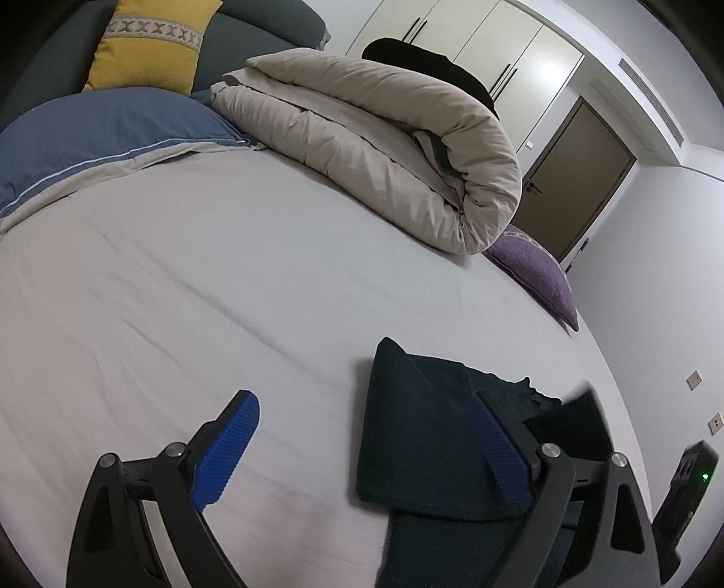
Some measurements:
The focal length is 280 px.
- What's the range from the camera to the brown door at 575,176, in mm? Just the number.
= 1834
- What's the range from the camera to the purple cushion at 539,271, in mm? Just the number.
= 758
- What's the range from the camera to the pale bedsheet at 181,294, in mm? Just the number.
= 221
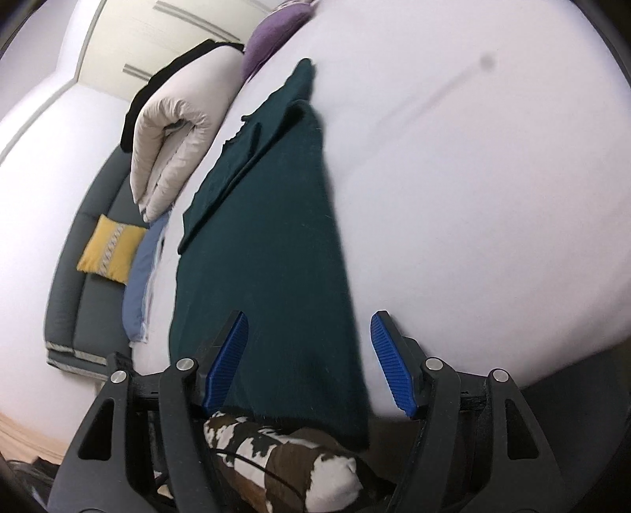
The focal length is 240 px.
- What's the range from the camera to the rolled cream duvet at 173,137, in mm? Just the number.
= 909
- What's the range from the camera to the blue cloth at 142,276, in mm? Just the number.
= 1035
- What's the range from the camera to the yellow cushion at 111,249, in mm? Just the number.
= 1178
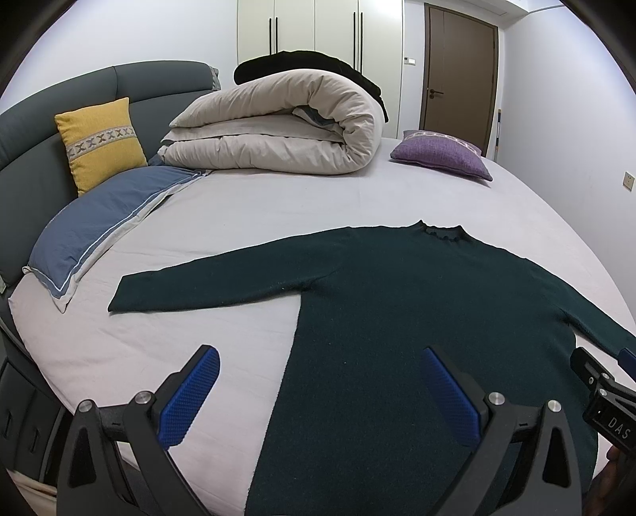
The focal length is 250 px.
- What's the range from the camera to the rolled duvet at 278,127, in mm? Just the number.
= 719
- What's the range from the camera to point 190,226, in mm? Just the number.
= 519
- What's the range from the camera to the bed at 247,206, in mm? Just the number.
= 576
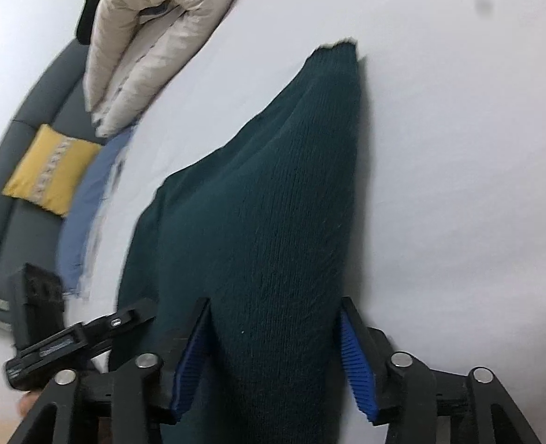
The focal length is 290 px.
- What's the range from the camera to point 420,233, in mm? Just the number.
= 113
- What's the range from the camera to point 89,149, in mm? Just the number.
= 1342
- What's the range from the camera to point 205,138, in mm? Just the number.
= 368
